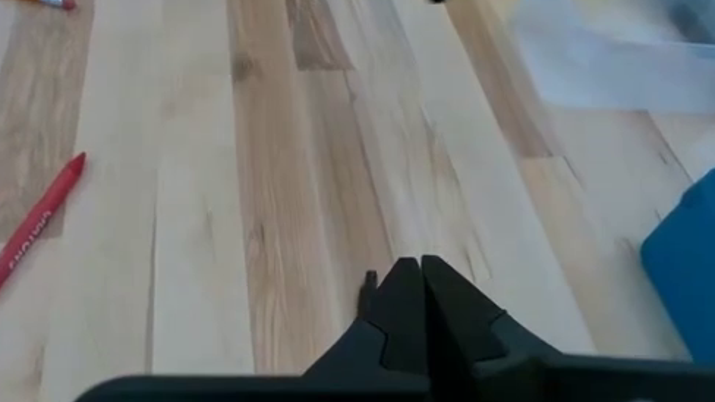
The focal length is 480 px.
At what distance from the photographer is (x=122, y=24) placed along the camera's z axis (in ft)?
1.044

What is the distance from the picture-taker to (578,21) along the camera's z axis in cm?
31.3

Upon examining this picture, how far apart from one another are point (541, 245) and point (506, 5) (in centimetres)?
23.4

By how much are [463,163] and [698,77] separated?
0.176m

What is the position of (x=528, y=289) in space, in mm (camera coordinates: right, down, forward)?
(95, 49, 263)

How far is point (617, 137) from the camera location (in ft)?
1.124

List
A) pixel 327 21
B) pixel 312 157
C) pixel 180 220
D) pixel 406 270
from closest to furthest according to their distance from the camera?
1. pixel 406 270
2. pixel 180 220
3. pixel 312 157
4. pixel 327 21

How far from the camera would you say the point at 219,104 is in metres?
0.295

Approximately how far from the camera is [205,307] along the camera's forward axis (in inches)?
8.97

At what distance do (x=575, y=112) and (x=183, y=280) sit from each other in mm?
290

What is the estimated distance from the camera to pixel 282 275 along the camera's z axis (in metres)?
0.243

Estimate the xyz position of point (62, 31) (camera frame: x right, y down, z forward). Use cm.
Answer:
(-19.1, -10.9, 30.6)

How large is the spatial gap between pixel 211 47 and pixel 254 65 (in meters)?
0.032

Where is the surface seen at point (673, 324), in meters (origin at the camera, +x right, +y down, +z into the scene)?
(0.179, 0.070, 0.267)

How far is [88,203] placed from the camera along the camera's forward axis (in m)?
0.245

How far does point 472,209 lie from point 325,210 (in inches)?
3.49

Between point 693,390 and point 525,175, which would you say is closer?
point 693,390

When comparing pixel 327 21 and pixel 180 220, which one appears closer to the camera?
pixel 180 220

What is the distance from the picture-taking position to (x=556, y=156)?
1.055 ft

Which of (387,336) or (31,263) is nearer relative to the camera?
(387,336)

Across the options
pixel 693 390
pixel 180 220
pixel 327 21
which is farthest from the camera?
pixel 327 21

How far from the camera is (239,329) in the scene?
22.5cm

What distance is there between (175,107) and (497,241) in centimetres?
20.9
